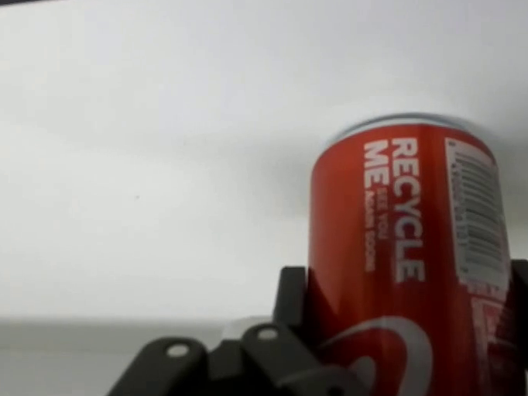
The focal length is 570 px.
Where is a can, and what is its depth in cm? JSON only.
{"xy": [409, 263], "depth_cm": 13.4}
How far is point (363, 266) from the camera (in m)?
0.137
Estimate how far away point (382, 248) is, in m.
0.137
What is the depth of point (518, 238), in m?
0.212
